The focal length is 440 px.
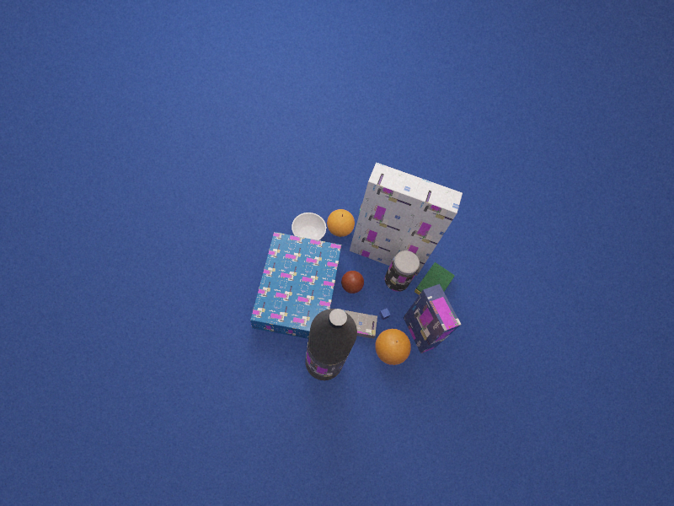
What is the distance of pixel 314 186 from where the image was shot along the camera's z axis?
1.239 metres

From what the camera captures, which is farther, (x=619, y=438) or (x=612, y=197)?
(x=612, y=197)

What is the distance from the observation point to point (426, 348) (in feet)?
3.323

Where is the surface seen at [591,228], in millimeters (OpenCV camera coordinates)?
(740, -70, 1270)

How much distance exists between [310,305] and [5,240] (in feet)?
2.524

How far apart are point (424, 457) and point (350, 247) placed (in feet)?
1.699

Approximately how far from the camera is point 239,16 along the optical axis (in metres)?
1.543

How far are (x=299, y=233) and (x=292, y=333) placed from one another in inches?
10.99

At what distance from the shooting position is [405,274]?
1023mm

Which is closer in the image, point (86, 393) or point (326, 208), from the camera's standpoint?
point (86, 393)

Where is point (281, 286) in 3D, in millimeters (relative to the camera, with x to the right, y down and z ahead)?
(-129, 78, 1023)

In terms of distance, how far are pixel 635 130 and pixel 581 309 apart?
0.757 metres

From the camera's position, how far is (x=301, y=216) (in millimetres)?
1154

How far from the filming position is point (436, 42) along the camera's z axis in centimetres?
158.8

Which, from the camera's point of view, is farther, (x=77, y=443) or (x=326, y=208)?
(x=326, y=208)

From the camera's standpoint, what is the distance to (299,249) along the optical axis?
1073 mm

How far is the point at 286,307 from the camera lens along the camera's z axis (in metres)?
1.001

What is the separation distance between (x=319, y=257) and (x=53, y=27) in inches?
47.63

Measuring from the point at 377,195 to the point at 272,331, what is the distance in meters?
0.404

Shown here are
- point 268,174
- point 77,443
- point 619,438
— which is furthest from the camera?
point 268,174

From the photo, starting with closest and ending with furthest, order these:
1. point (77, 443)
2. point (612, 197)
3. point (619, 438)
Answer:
point (77, 443) → point (619, 438) → point (612, 197)

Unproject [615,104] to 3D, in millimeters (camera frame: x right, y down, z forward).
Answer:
(978, -519, 1531)

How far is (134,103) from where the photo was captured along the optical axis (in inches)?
51.63
